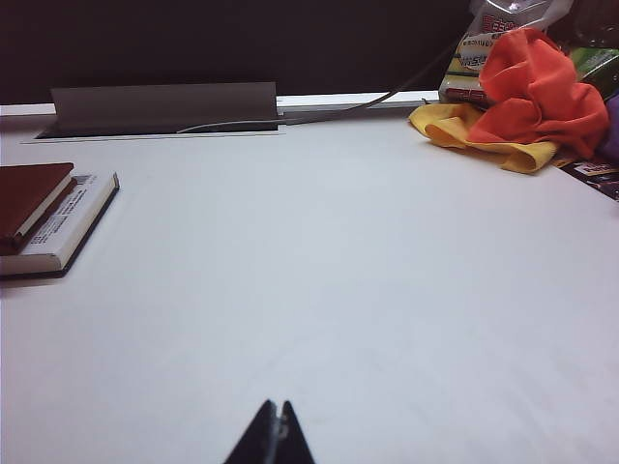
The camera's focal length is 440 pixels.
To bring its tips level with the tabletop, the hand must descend 14.1 centimetres.
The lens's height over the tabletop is 22.2 centimetres.
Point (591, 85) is 8.5 centimetres above the tabletop.
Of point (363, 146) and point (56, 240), point (56, 240) is higher.
